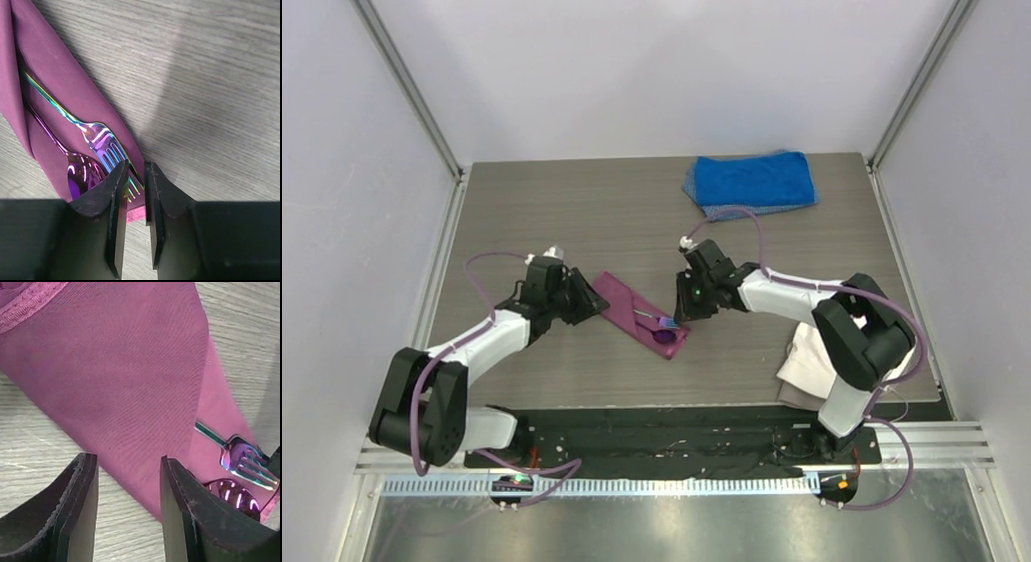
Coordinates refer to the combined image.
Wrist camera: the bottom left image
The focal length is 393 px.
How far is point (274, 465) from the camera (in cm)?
27.0
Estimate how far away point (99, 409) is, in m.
0.17
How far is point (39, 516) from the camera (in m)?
0.09
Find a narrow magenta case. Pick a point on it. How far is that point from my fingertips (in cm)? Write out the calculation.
Where the fingertips would meet: pixel (127, 464), depth ≈ 14.9 cm
Narrow magenta case: pixel (116, 345), depth ≈ 16.2 cm
Forward = object depth - fingertip depth = 16.2 - 14.9 = 1.3 cm
Right of the fingertips ≈ -0.5 cm
Down from the fingertips ≈ -4.8 cm
Straight-line distance = sqrt(forward^2 + right^2 + down^2) = sqrt(1.3^2 + (-0.5)^2 + (-4.8)^2) = 5.0 cm
